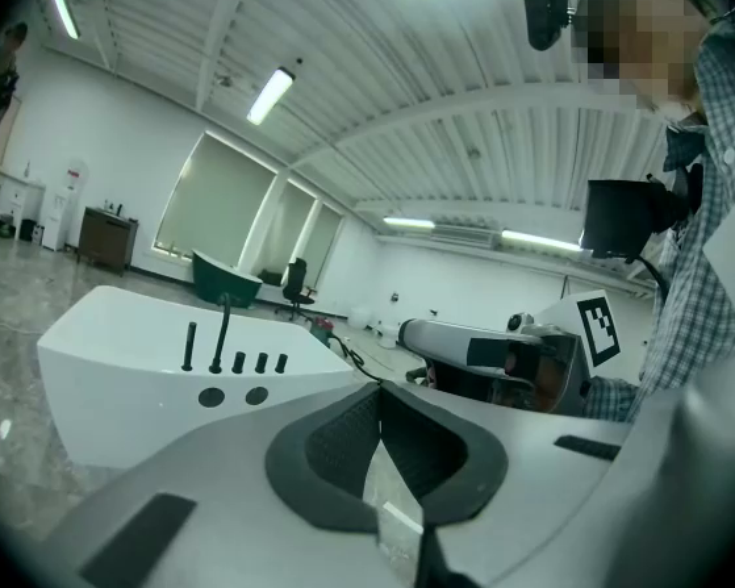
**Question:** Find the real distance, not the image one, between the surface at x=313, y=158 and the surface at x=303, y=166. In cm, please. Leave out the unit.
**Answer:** 70.9

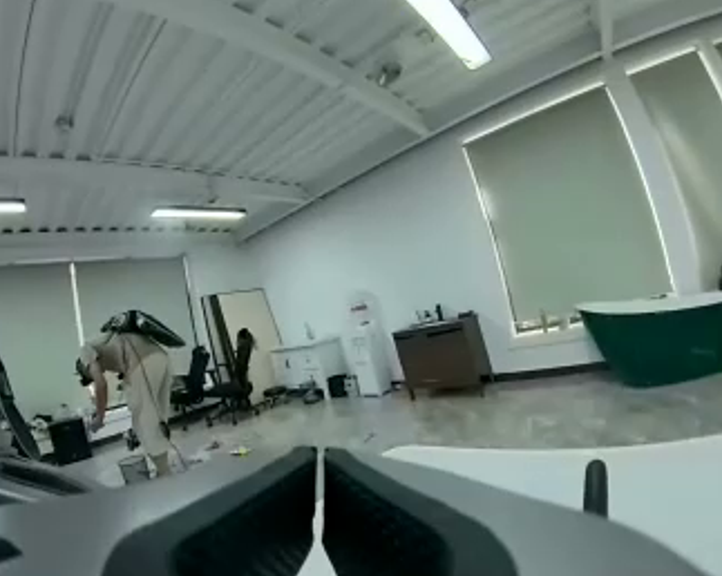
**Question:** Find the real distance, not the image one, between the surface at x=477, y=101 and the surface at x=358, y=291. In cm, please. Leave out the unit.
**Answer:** 275.4

